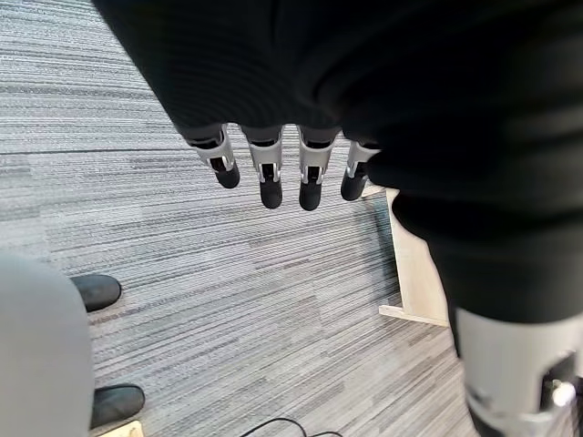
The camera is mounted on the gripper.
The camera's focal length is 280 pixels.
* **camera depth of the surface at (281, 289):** 69.0 centimeters.
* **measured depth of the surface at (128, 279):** 50.8 centimeters.
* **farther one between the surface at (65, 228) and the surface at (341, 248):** The surface at (341, 248).
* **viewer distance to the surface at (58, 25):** 47.0 centimeters.
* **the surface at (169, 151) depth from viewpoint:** 55.3 centimeters.
